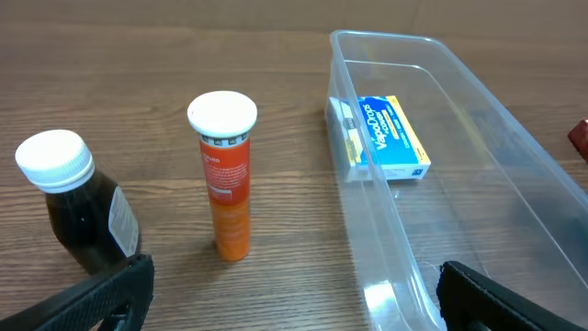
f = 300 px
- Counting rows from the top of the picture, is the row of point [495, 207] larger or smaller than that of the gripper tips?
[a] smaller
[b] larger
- a
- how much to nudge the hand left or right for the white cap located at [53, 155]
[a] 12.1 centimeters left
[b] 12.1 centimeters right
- a
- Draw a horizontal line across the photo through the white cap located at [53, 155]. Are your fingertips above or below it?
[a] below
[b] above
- a
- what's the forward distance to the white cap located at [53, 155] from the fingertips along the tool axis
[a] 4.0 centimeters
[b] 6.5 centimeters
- b
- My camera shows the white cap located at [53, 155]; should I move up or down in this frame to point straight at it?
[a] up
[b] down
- a
